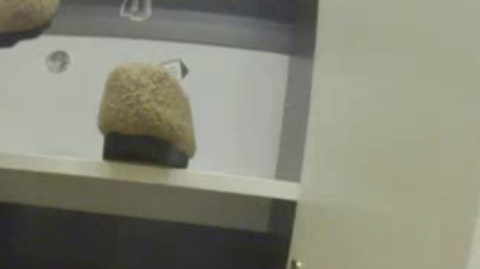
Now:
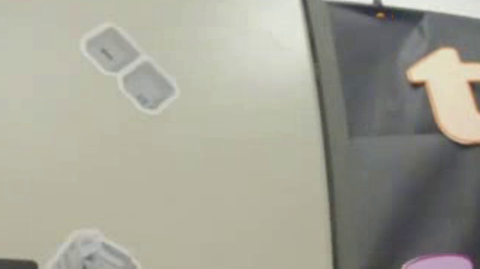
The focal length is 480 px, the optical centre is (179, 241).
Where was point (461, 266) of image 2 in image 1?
hidden
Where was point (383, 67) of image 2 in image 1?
out of view
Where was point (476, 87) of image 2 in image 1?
out of view
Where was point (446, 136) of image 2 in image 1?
out of view
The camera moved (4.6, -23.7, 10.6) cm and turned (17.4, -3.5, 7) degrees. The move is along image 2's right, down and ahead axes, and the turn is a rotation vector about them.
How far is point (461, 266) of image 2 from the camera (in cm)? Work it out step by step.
Same point in image 1: hidden, so can't triangulate
Estimated depth ≈ 79.4 cm
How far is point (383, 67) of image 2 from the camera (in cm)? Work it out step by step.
Same point in image 1: out of view, so can't triangulate
Estimated depth ≈ 92.5 cm
